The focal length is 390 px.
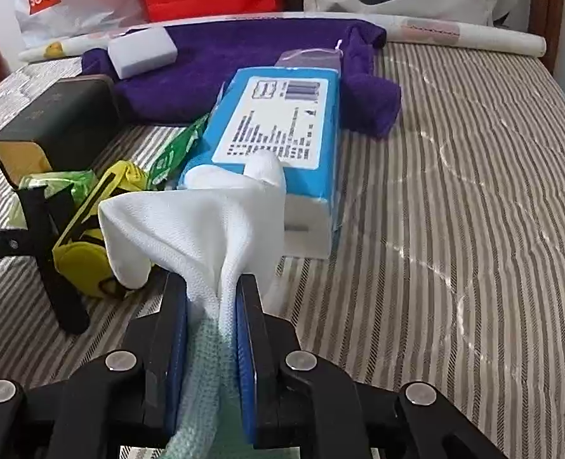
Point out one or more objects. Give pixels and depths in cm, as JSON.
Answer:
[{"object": "white glove", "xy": [203, 224], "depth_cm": 12.6}]

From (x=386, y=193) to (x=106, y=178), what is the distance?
21.5 centimetres

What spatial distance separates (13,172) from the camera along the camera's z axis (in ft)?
0.994

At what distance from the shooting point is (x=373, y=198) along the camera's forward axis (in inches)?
11.29

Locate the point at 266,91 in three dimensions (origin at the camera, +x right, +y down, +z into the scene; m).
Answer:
(-0.010, -0.104, 0.284)

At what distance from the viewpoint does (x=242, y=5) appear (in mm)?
540

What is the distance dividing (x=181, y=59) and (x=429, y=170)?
1.179 feet

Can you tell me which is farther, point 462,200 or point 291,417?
point 462,200

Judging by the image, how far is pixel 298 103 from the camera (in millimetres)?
269

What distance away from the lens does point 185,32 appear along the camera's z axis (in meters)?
0.496

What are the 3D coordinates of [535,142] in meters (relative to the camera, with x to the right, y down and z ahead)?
(0.256, -0.075, 0.322)

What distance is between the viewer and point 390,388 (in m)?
0.192

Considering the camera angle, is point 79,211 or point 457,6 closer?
point 79,211

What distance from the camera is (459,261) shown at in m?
0.241

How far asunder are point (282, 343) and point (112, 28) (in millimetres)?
650

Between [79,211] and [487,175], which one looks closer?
[79,211]

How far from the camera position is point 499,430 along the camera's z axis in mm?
166

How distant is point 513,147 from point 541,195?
0.207 feet
